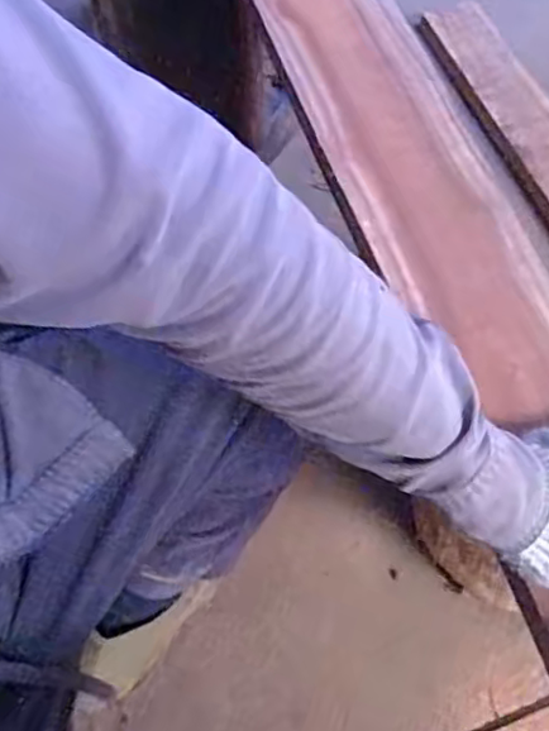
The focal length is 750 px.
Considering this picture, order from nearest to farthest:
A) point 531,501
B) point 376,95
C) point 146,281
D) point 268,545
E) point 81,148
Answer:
point 81,148
point 146,281
point 531,501
point 376,95
point 268,545

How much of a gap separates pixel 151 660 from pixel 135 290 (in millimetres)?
559

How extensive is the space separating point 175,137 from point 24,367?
287 mm

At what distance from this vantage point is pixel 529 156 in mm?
1110

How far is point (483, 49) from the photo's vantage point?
1.202m

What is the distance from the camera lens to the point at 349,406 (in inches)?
14.55

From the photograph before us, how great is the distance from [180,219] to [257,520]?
45.2cm

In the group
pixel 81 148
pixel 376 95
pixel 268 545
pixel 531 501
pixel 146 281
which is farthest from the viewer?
pixel 268 545

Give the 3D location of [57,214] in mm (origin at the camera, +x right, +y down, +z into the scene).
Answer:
(-73, -53, 270)

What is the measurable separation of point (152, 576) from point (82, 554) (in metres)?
0.226

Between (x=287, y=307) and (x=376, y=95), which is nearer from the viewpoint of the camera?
(x=287, y=307)

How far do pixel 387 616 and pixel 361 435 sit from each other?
54.7 centimetres

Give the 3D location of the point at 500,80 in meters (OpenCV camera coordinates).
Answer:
(0.365, -0.457, 1.162)

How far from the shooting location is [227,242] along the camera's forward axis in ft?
1.016

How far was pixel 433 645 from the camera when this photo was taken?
842 millimetres

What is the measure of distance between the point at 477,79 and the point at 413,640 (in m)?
0.869

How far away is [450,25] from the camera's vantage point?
1246 millimetres

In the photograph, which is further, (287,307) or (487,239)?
(487,239)

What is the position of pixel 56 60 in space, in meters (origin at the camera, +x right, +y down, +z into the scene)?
(-0.072, -0.104, 0.265)

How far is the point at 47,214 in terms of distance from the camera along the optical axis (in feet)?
0.881

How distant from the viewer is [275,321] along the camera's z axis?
1.091ft

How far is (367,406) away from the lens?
36.6cm
